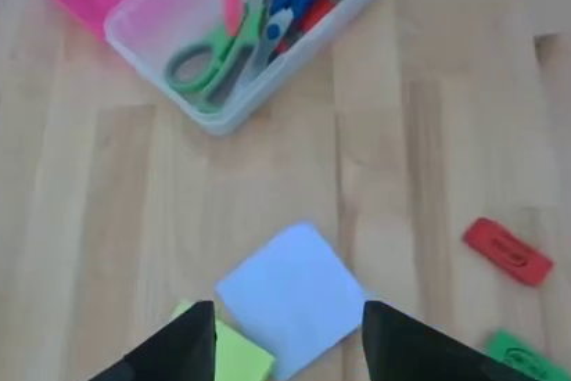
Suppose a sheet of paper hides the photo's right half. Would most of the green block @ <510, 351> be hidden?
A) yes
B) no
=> A
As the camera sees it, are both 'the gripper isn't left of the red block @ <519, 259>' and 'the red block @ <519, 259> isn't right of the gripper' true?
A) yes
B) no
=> B
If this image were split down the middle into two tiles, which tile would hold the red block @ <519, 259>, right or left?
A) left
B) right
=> B
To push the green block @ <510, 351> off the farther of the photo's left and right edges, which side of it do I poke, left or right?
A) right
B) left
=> A
